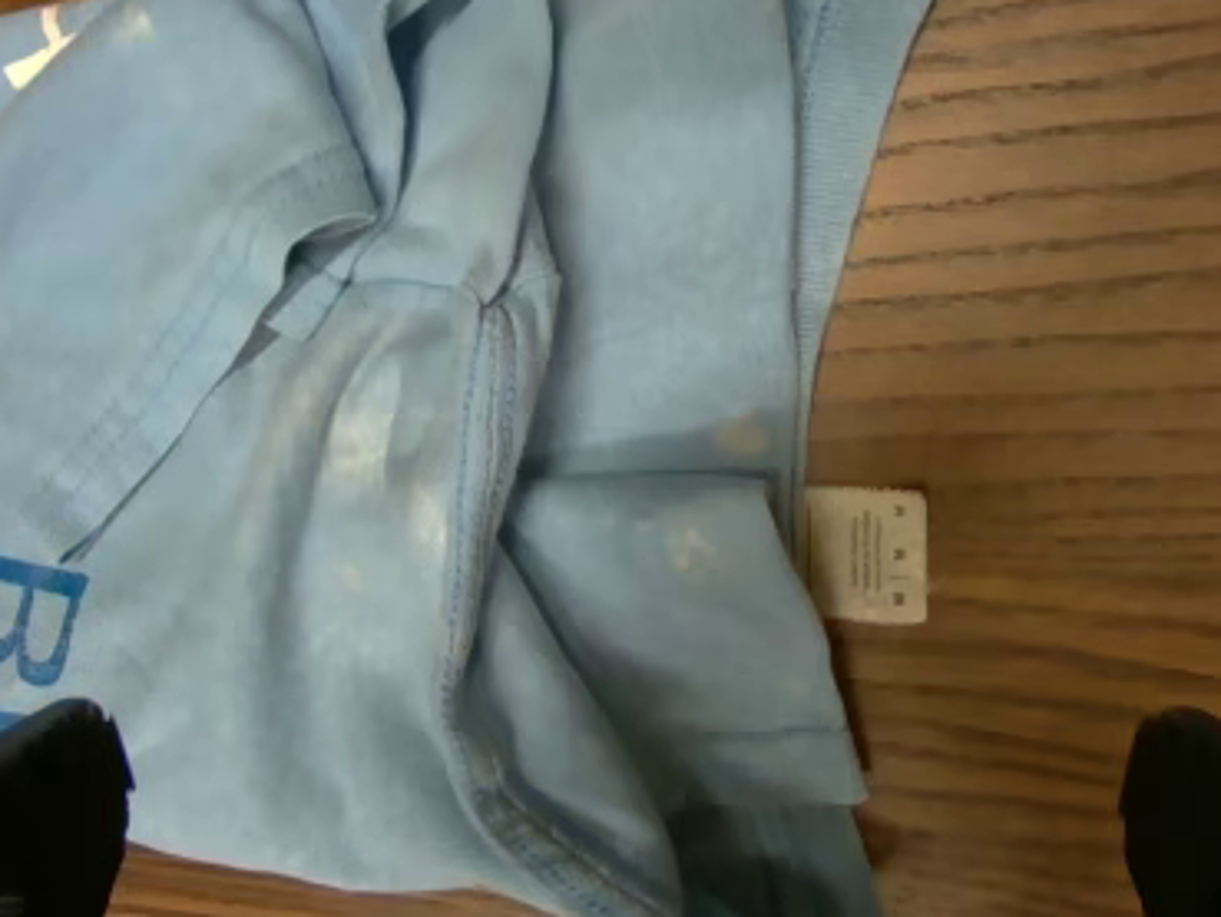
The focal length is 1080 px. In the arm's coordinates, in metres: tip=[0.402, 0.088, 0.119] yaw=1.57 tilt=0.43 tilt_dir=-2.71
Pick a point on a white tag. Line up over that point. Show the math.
White tag: pixel (865, 521)
Spot straight below the gripper: (742, 519)
Offset right in the picture ≈ 0.024 m
Offset up in the picture ≈ 0.001 m
Picture right, in the arm's axes = (cos(yaw), sin(yaw)) = (cos(1.57), sin(1.57)) = (0.001, 1.000)
Picture up, in the arm's axes = (-sin(yaw), cos(yaw)) = (-1.000, 0.001)
Move = offset right × picture right + offset up × picture up = 0.024 × (0.001, 1.000) + 0.001 × (-1.000, 0.001) = (-0.001, 0.024) m
New position = tip + move = (0.402, 0.088) + (-0.001, 0.024) = (0.401, 0.112) m
Length of the move = √((-0.001)² + 0.024²) = 0.024 m
Lined up before the move (within 0.02 m)? 0.024 ≥ 0.02, so no
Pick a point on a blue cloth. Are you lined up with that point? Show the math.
Blue cloth: pixel (203, 322)
Spot straight below the gripper: (742, 519)
Offset right in the picture ≈ -0.123 m
Offset up in the picture ≈ 0.039 m
Picture right, in the arm's axes = (cos(yaw), sin(yaw)) = (cos(1.57), sin(1.57)) = (0.001, 1.000)
Picture up, in the arm's axes = (-sin(yaw), cos(yaw)) = (-1.000, 0.001)
Move = offset right × picture right + offset up × picture up = -0.123 × (0.001, 1.000) + 0.039 × (-1.000, 0.001) = (-0.039, -0.123) m
New position = tip + move = (0.402, 0.088) + (-0.039, -0.123) = (0.363, -0.035) m
Length of the move = √((-0.039)² + (-0.123)²) = 0.129 m
Lined up (within 0.02 m)? 0.129 ≥ 0.02, so no
